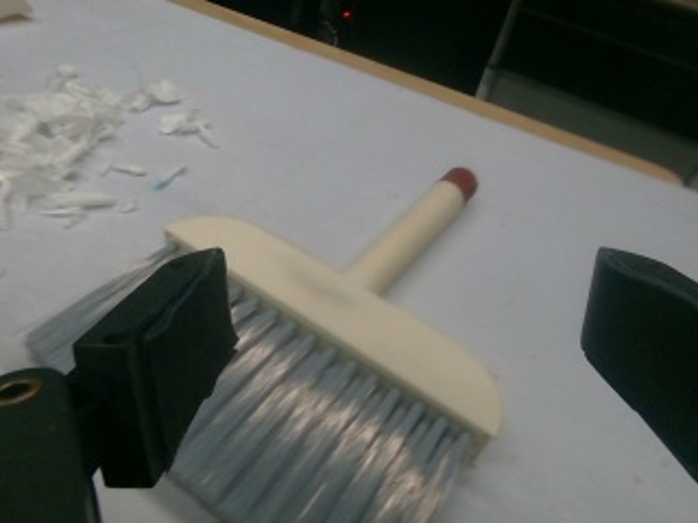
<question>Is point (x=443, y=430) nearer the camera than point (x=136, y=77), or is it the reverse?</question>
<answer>Point (x=443, y=430).</answer>
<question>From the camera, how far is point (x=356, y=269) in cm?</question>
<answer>Around 22.8cm.</answer>
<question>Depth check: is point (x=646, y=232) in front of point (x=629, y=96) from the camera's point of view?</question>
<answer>Yes.</answer>
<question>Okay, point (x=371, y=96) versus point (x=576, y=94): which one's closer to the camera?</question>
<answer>Point (x=371, y=96).</answer>
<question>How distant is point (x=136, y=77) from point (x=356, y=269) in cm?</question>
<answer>Around 26.1cm.</answer>
